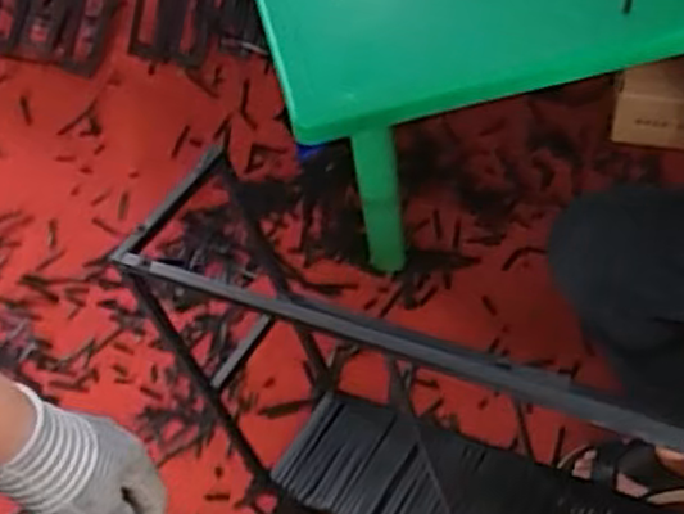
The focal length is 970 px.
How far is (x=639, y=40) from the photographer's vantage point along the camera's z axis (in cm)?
116.5

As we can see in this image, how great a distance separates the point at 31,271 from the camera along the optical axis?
1593mm

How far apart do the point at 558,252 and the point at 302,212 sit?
633 mm

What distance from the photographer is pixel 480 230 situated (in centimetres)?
155.7

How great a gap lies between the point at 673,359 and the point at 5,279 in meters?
1.040

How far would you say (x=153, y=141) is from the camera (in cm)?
173.2

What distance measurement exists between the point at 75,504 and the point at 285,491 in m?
0.813

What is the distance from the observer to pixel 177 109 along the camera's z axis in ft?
5.854

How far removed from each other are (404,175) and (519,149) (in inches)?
8.06

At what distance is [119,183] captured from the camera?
1666 mm

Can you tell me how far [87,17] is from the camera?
189.5 centimetres

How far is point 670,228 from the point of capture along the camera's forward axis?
103.2cm

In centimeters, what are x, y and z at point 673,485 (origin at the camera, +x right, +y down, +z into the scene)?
(43.5, 29.8, 122.6)

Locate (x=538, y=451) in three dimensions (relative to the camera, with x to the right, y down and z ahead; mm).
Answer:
(277, 271, 1328)

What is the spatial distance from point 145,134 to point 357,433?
702mm

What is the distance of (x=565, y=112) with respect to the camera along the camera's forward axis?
1.647 metres

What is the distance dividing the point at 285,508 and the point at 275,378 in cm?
20.3

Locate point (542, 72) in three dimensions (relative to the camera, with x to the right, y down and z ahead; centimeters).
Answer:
(24.0, -21.8, 113.2)
